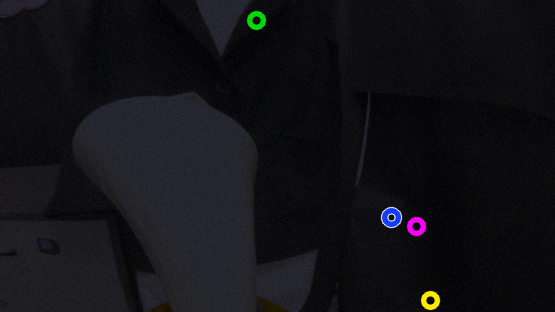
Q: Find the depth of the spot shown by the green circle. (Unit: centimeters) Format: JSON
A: {"result_cm": 40.8}
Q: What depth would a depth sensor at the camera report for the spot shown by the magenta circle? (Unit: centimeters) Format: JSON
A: {"result_cm": 68.9}
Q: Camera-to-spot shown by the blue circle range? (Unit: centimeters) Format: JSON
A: {"result_cm": 76.5}
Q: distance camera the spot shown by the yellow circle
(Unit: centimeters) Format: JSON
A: {"result_cm": 58.9}
